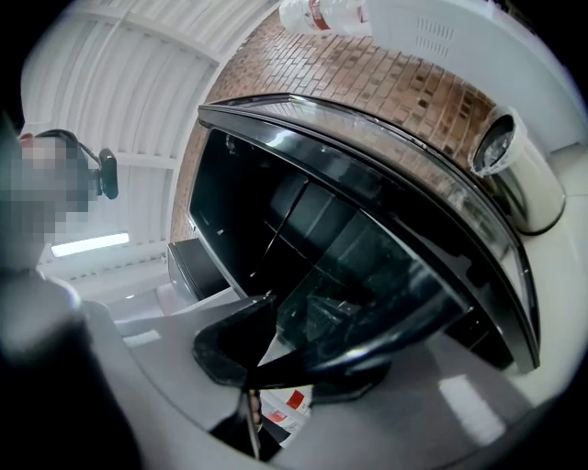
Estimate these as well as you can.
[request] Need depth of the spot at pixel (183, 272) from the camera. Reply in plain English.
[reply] Seen from the camera, the spot at pixel (183, 272) lies at a depth of 22.5 inches.
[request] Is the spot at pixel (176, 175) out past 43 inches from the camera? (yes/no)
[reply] yes
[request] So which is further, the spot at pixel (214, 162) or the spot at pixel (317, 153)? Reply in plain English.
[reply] Between the spot at pixel (317, 153) and the spot at pixel (214, 162), the one that lies farther from the camera is the spot at pixel (214, 162).
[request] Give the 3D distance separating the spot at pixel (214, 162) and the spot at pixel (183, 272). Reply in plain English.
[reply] Measured in 3D, the distance from the spot at pixel (214, 162) to the spot at pixel (183, 272) is 21.8 inches.
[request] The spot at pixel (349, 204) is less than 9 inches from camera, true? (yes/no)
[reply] no
